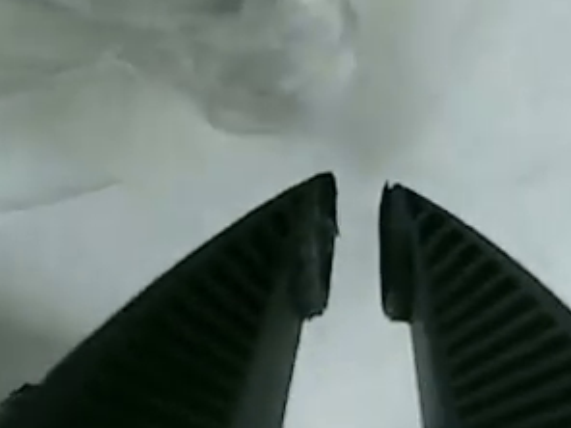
Q: Which of the point at (70, 398) and the point at (191, 172) is the camera farther from?
A. the point at (70, 398)
B. the point at (191, 172)
A: B
Q: Which of the point at (103, 351) and the point at (238, 112) is the camera farther from?
A. the point at (238, 112)
B. the point at (103, 351)
A: A
Q: Which of the point at (492, 324) and the point at (188, 80) is the camera farther from?
A. the point at (188, 80)
B. the point at (492, 324)
A: A
Q: how far between the point at (191, 172) and the point at (469, 24)
A. 2in
B. 1in
C. 6in
D. 4in
A: A
